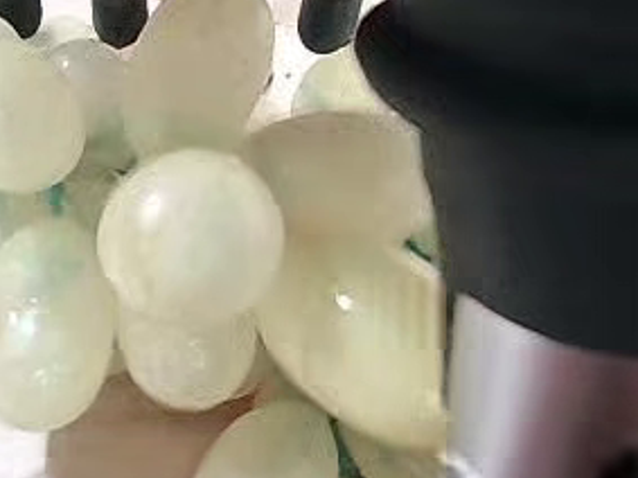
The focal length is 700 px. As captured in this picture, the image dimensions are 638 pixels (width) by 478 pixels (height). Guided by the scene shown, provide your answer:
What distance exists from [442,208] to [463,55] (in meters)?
0.015

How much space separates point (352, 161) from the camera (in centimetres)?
11.4

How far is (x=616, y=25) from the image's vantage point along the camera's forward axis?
56 millimetres

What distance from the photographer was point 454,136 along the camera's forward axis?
64 mm

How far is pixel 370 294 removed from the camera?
0.114m

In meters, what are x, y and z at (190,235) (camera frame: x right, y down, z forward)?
(-0.017, 0.000, 0.090)

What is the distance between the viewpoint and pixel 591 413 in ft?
0.239

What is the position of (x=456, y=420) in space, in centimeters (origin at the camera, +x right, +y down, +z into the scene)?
(1.5, 2.1, 8.7)

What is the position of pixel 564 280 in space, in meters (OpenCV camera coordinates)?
(0.021, 0.004, 0.068)

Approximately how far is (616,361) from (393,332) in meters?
0.046

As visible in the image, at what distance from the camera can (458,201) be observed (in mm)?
68

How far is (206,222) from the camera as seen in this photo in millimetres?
91

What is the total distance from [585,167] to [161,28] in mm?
79

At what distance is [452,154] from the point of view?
0.065 meters

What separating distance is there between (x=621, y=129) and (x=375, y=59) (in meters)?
0.021

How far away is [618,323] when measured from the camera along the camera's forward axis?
6.8 centimetres
